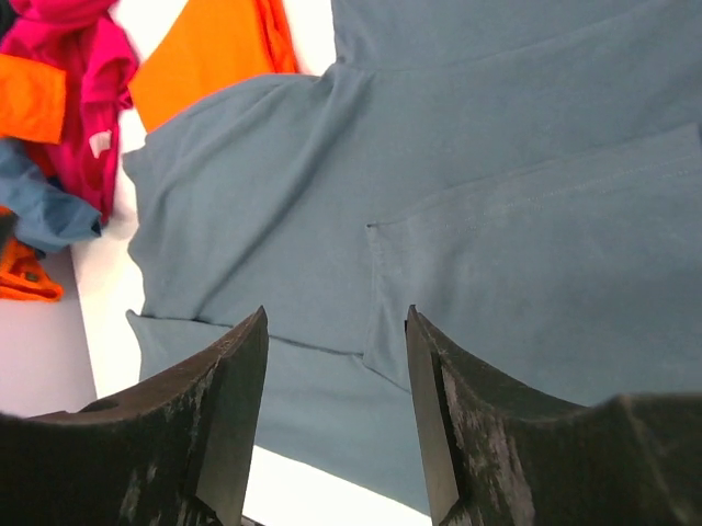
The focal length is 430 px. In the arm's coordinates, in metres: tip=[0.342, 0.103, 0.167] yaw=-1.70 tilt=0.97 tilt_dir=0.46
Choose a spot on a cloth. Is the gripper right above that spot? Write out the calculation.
Cloth: at (494, 164)
Going straight down, the gripper lands at: (496, 274)
Offset right in the picture ≈ -0.003 m
Offset up in the picture ≈ 0.065 m
Picture right, in the arm's axes = (cos(yaw), sin(yaw)) = (cos(-1.70), sin(-1.70)) = (-0.129, -0.992)
Picture up, in the arm's axes = (-sin(yaw), cos(yaw)) = (0.992, -0.129)
Move = offset right * picture right + offset up * picture up = -0.003 * (-0.129, -0.992) + 0.065 * (0.992, -0.129) = (0.065, -0.005) m
Target = tip + move = (0.342, 0.103) + (0.065, -0.005) = (0.407, 0.098) m
Distance to move = sqrt(0.065^2 + (-0.005)^2) = 0.065 m
Lined up (within 0.02 m)? 0.065 >= 0.02, so no
